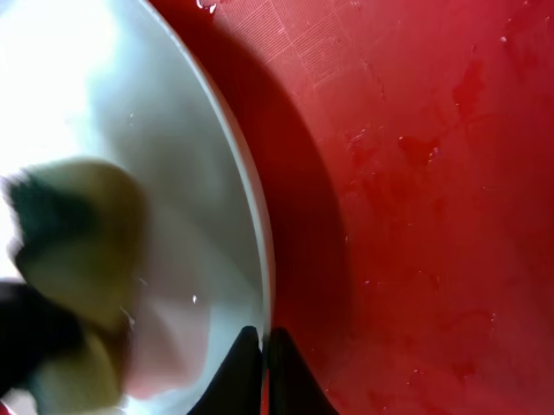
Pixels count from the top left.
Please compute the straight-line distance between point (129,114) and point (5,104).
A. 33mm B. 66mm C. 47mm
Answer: B
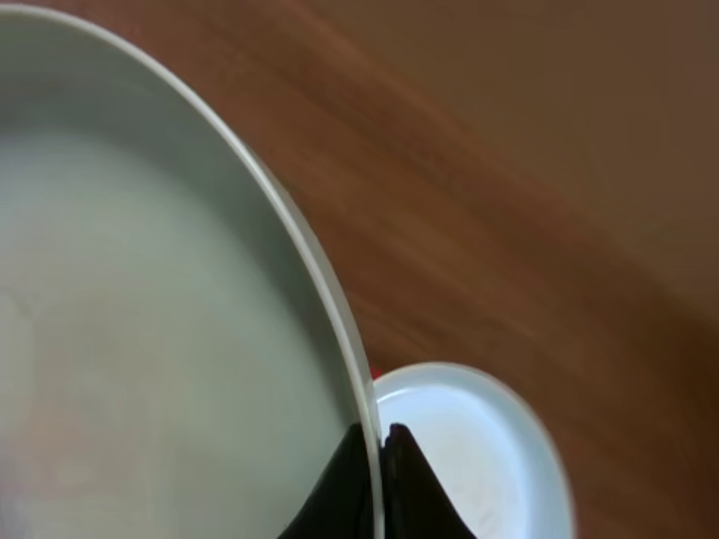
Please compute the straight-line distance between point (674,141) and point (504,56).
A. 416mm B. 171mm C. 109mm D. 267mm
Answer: B
